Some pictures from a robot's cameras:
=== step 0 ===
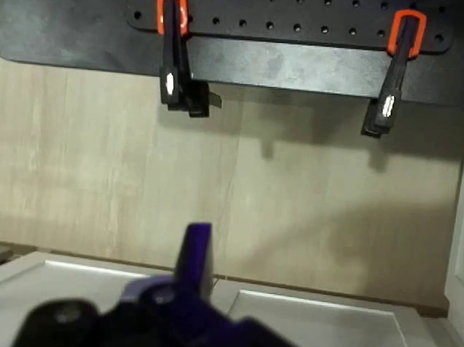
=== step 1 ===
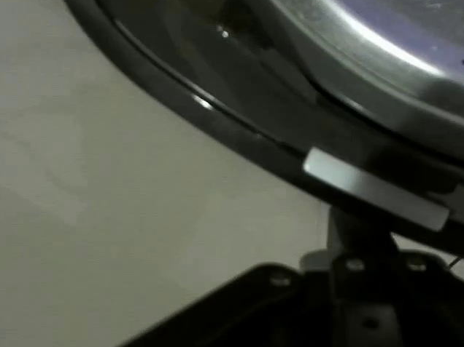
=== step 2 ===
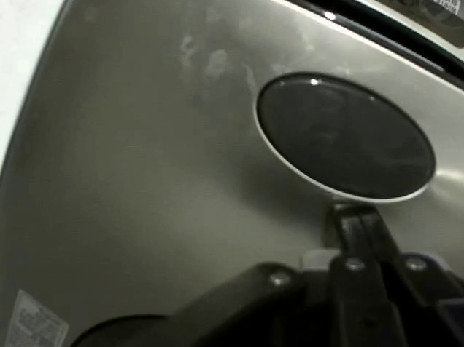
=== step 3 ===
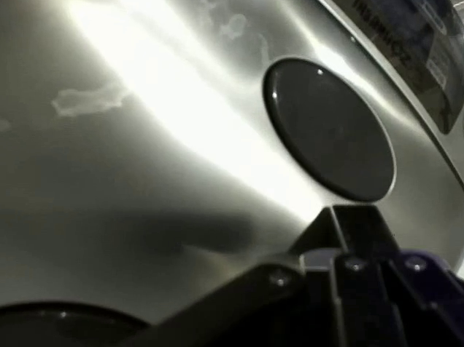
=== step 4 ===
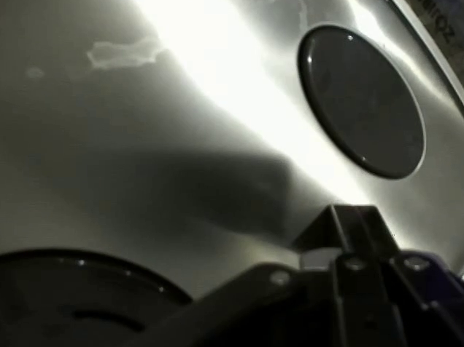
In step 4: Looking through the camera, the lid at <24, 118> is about 0.14 m away.
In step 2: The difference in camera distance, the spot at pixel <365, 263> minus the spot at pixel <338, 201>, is -0.06 m.
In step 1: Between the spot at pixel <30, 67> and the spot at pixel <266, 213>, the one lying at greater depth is the spot at pixel <266, 213>.
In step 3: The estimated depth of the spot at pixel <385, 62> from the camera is 0.20 m.
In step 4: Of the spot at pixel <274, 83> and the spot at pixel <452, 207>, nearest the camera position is the spot at pixel <274, 83>.
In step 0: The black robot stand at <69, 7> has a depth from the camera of 0.54 m.
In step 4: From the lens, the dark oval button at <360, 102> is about 0.16 m away.
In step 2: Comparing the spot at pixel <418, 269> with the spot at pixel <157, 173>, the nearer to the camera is the spot at pixel <418, 269>.
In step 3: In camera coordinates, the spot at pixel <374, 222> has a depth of 0.15 m.
